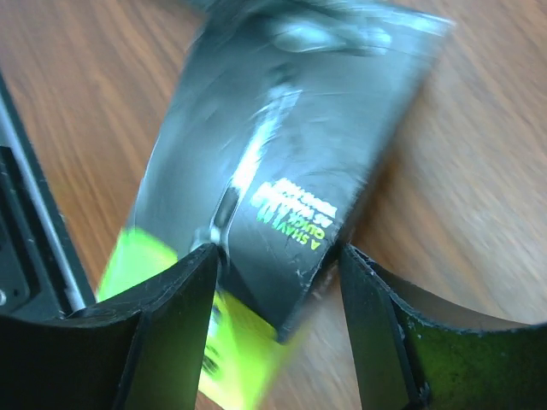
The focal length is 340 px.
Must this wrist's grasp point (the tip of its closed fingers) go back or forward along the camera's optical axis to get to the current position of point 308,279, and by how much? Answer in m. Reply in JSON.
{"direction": "back", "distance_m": 0.019}

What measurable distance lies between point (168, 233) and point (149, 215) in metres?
0.013

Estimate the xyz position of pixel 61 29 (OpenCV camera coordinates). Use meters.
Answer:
(-0.166, -0.137, 0.252)

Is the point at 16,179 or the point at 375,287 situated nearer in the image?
the point at 375,287

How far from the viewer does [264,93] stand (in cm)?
13.5

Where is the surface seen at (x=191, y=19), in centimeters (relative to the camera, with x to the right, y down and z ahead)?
(-5.6, -12.0, 21.0)

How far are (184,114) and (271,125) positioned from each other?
4.2 centimetres

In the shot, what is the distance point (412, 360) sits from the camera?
0.223 ft

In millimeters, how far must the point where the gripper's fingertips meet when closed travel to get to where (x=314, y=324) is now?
65

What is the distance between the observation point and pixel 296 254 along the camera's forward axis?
0.432ft

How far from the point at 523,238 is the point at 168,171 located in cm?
16.5

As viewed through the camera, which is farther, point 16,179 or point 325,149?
point 16,179

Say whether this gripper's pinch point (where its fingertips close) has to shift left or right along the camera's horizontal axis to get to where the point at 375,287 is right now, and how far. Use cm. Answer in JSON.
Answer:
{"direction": "right", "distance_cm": 2.8}

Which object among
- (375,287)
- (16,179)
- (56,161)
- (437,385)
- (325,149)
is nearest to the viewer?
(437,385)

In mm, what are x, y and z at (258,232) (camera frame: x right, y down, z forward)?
(-9, 9, 137)

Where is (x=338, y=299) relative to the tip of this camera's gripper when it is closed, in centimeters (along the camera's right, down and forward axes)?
(3.3, 3.1, 3.5)

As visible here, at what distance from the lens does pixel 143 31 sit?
224mm

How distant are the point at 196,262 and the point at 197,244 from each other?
3.1cm

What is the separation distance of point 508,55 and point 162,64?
195mm

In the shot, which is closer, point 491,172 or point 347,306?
point 347,306

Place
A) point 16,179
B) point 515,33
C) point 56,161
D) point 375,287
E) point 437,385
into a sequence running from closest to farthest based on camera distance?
point 437,385 → point 375,287 → point 515,33 → point 56,161 → point 16,179

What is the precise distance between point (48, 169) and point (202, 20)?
0.169m

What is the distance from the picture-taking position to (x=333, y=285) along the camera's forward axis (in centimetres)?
18.5

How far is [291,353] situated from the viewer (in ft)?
0.640

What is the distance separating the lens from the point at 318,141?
0.128 m

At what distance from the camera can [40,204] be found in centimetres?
27.4

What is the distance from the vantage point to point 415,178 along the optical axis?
167 millimetres
